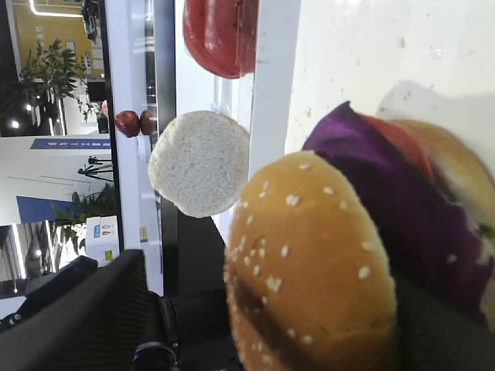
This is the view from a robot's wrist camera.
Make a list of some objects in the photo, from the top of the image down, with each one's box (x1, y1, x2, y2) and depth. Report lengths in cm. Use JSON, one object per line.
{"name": "red tomato slice", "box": [183, 0, 258, 78], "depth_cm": 26.3}
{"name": "green potted plant", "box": [20, 39, 99, 121], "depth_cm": 490.4}
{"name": "red apple", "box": [114, 111, 140, 138], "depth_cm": 118.9}
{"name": "red apple", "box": [140, 111, 157, 135], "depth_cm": 116.0}
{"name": "white bread slice", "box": [148, 111, 249, 218], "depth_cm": 29.8}
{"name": "red tomato slice", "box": [360, 114, 435, 181], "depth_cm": 12.7}
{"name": "white cardboard box", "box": [86, 216, 119, 267], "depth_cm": 198.2}

